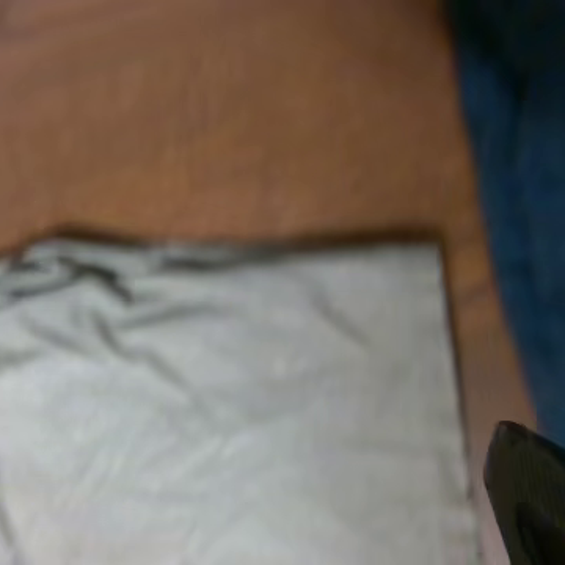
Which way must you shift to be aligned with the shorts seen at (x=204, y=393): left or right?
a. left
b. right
a.
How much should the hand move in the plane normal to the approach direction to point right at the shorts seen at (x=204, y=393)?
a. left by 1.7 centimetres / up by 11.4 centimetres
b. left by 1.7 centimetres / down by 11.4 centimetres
b.
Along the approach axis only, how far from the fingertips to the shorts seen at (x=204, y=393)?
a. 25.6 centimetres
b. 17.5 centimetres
b.
